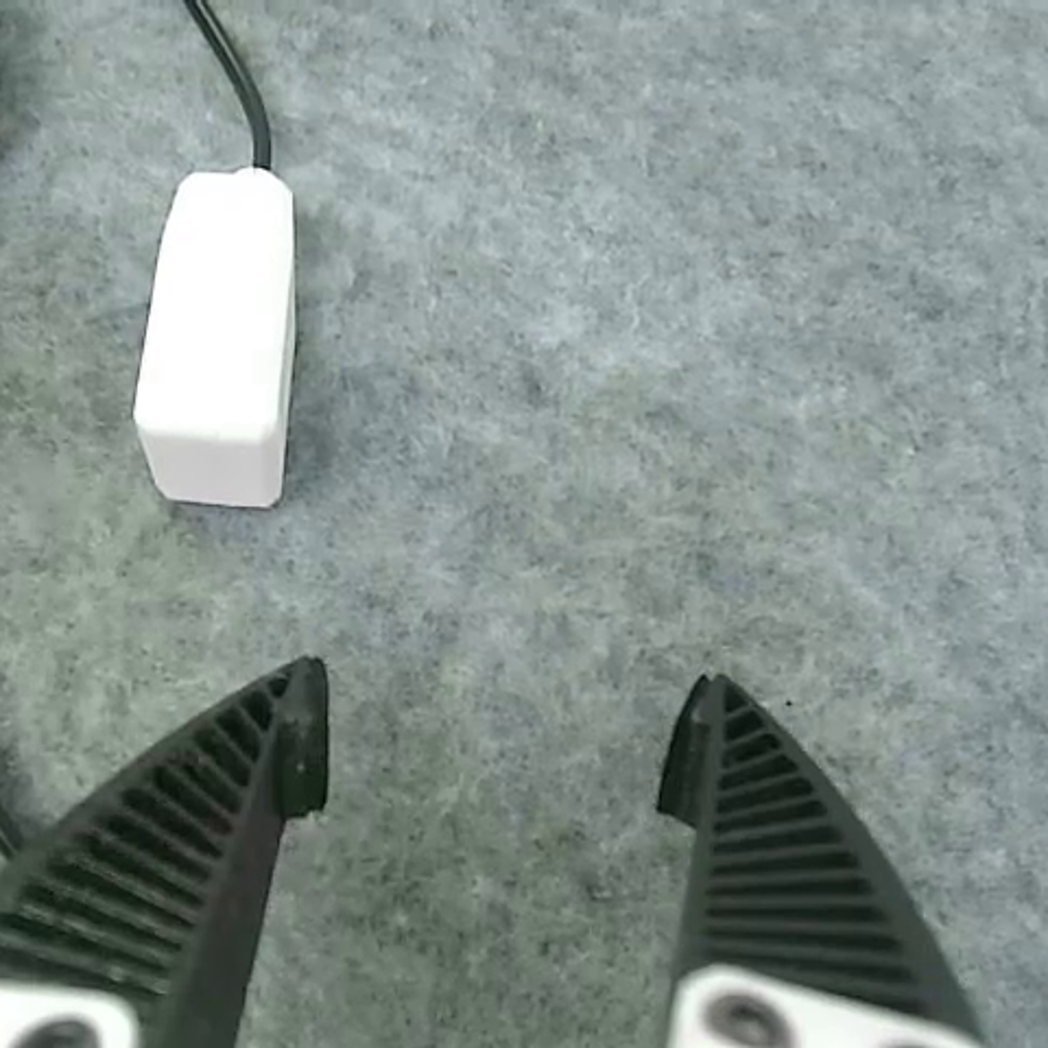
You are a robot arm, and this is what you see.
The width across the socket block located at [219, 337] works out to 2 centimeters.
The object referred to as the socket block located at [219, 337] is roughly 6 centimeters long.
The range from the camera to the socket block located at [219, 337] is 15 centimeters.
